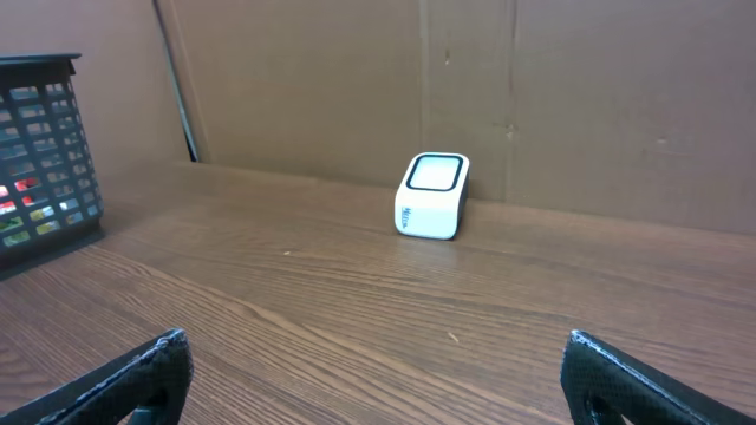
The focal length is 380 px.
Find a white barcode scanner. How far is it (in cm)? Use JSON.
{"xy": [431, 194], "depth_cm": 52.5}
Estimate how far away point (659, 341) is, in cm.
33.5
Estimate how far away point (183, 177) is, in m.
0.904
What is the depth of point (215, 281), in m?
0.481
